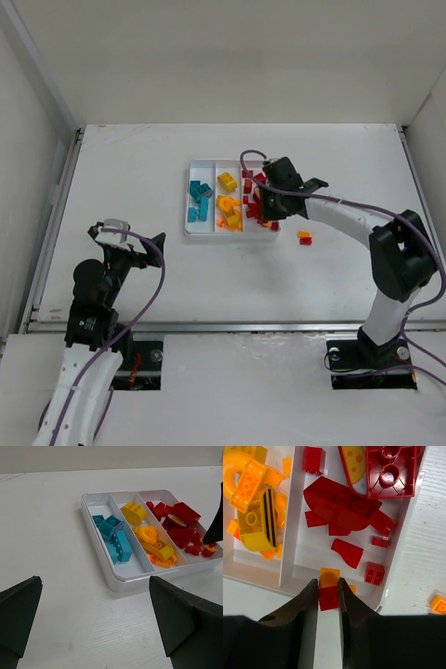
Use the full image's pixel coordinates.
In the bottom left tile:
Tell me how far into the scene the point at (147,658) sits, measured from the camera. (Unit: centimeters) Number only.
29.1
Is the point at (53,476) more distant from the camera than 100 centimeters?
no
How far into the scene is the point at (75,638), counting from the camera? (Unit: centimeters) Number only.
28.9
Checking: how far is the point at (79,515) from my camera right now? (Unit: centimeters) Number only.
47.2
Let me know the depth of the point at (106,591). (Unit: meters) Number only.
0.351
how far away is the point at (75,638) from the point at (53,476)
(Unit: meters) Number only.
0.489
